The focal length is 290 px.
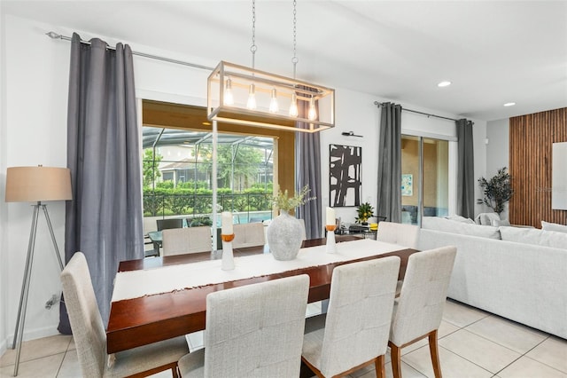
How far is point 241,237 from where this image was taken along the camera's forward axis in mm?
2754

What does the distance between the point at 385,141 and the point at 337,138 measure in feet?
2.95

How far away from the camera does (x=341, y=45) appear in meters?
2.94

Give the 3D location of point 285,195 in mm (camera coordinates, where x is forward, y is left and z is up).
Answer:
(2146, -16, -49)

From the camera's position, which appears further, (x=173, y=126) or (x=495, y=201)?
(x=495, y=201)

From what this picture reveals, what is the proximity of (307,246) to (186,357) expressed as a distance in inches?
54.7

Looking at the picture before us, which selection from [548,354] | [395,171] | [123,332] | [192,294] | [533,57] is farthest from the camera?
[395,171]

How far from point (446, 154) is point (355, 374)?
5263mm

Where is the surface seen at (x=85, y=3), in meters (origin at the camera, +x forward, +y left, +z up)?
(2.30, 1.57, 1.47)

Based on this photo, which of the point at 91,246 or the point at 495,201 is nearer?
the point at 91,246

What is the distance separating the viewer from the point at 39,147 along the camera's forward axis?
258 cm

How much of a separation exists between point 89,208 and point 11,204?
0.62m

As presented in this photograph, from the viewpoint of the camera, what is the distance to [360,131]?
14.9 feet

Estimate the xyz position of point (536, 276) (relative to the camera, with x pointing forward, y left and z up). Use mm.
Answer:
(2475, -2160, -745)

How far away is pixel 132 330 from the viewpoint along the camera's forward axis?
1.17 meters

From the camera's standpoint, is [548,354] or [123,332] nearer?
[123,332]

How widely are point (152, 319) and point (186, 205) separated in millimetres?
2830

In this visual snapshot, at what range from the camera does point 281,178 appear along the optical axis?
432cm

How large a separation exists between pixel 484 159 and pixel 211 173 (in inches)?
239

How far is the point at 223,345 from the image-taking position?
3.62ft

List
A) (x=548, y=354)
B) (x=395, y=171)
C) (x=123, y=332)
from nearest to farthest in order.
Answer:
(x=123, y=332) < (x=548, y=354) < (x=395, y=171)

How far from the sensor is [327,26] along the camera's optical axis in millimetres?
2578

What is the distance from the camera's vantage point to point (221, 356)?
3.65ft
